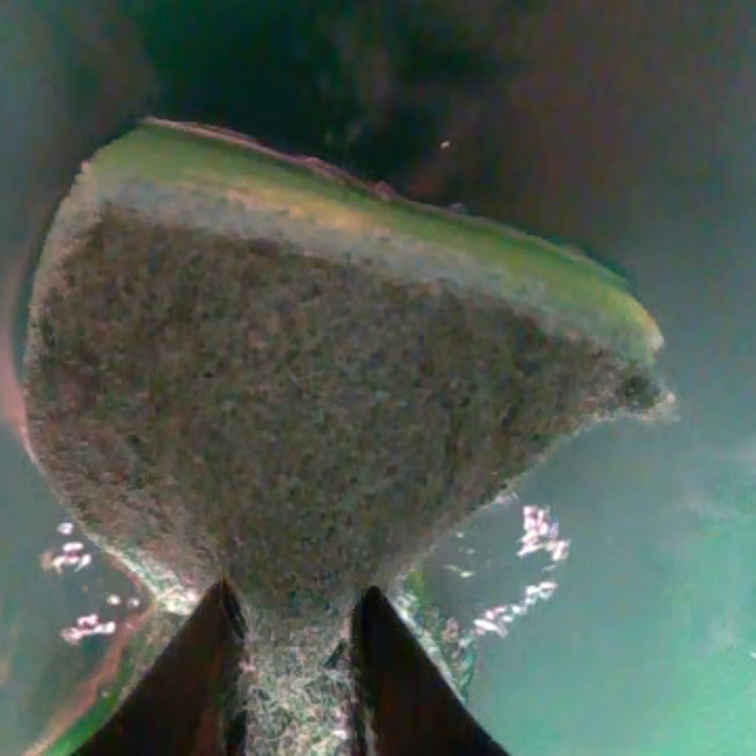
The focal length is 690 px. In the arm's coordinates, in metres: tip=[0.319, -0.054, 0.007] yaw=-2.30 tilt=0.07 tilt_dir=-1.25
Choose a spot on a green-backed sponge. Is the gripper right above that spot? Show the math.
Green-backed sponge: pixel (311, 400)
Spot straight below the gripper: (287, 621)
Offset right in the picture ≈ 0.002 m
Offset up in the picture ≈ 0.038 m
Picture right, in the arm's axes = (cos(yaw), sin(yaw)) = (cos(-2.30), sin(-2.30)) = (-0.666, -0.746)
Picture up, in the arm's axes = (-sin(yaw), cos(yaw)) = (0.746, -0.666)
Move = offset right × picture right + offset up × picture up = 0.002 × (-0.666, -0.746) + 0.038 × (0.746, -0.666) = (0.027, -0.027) m
Target = tip + move = (0.319, -0.054) + (0.027, -0.027) = (0.346, -0.081) m
Length of the move = √(0.027² + (-0.027)²) = 0.038 m
Lined up (within 0.02 m)? 0.038 ≥ 0.02, so no
